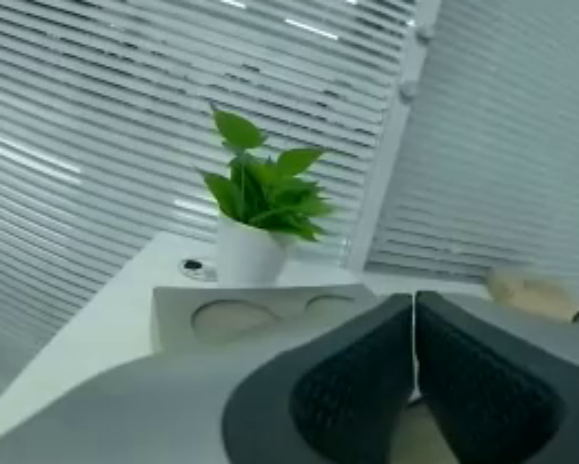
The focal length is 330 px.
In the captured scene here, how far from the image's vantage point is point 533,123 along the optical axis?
19.99 inches

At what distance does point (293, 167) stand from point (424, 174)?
0.819ft

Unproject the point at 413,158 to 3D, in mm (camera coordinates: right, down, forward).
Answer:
(210, -123, 541)

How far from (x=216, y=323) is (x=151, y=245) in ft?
0.85

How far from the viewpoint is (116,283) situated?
399 mm

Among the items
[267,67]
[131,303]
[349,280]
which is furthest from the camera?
[349,280]

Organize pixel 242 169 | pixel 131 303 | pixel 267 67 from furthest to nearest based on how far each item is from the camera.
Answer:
pixel 267 67 > pixel 242 169 > pixel 131 303

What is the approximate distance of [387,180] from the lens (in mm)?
534

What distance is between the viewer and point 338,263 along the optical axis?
59.2 centimetres

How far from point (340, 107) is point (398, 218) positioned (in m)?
0.22

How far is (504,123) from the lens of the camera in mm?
512

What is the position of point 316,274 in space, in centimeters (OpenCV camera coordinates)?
(4.0, 6.7, 55.1)

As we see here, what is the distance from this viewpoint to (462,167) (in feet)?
1.78

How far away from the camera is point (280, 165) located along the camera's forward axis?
447mm

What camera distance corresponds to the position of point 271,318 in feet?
1.05

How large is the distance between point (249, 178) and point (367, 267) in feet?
0.95

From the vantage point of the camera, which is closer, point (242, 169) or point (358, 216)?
point (242, 169)

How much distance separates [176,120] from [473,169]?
1.701 feet

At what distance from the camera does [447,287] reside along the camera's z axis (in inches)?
22.71

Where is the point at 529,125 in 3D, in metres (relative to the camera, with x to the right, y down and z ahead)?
(0.457, -0.194, 0.510)

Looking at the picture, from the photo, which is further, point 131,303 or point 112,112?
point 112,112

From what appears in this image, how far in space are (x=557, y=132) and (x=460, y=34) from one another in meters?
0.30

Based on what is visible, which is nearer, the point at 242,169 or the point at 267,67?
the point at 242,169
